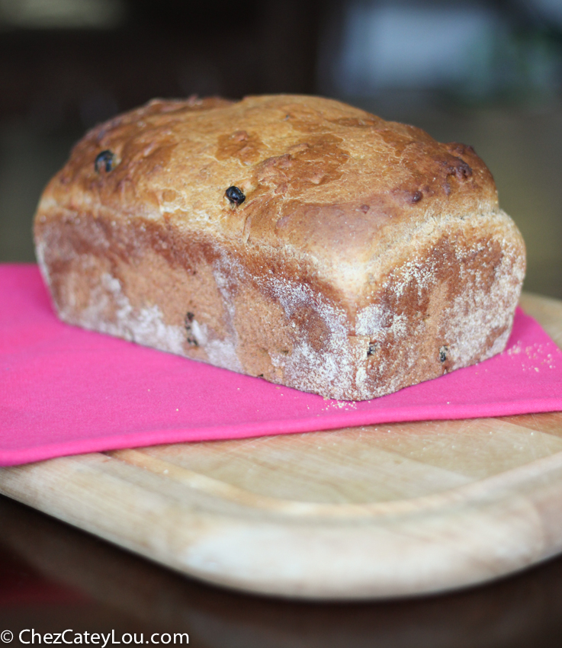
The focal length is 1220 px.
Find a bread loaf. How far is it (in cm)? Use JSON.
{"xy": [282, 244], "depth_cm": 47.1}
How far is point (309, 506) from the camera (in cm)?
39.4
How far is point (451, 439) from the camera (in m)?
0.441
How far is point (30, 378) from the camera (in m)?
0.498
